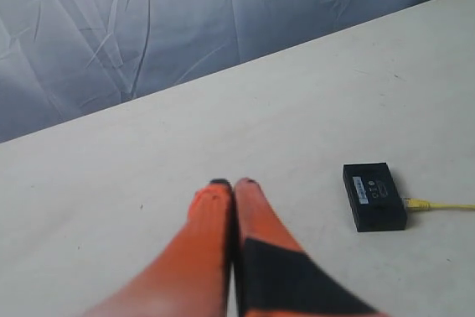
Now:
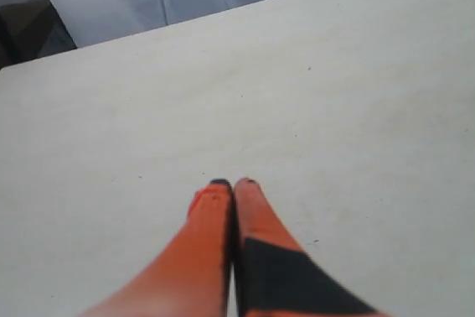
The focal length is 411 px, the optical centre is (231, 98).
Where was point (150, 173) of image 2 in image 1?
out of view
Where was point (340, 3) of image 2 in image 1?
[164, 122]
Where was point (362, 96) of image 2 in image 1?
hidden
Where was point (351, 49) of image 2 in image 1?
[176, 180]
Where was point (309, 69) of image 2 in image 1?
[141, 207]
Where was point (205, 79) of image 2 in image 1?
[36, 227]
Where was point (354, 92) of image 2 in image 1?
hidden
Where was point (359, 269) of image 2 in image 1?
out of view
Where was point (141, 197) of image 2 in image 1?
out of view
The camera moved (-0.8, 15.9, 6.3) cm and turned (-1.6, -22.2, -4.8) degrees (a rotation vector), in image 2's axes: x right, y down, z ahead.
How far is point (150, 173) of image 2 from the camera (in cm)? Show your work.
Match in image 1: out of view, so can't triangulate
Depth by eye ≈ 40.4 cm
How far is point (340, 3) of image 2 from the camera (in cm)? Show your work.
Match in image 1: (164, 122)
Lens distortion: small
Corrected for the turn = (164, 122) rotated by (1.6, 22.2, 4.8) degrees = (324, 112)
Parallax in y = 112 - 3 = 109 px
Pixels from centre = 112 - 98 = 14 px
Depth = (focal length × move down - pixels from centre × move ahead) / parallax = (411 × 15.9 - 14 × 6.3) / 109 = (6534.9 - 88.2) / 109 = 6446.7 / 109 = 59.1 cm
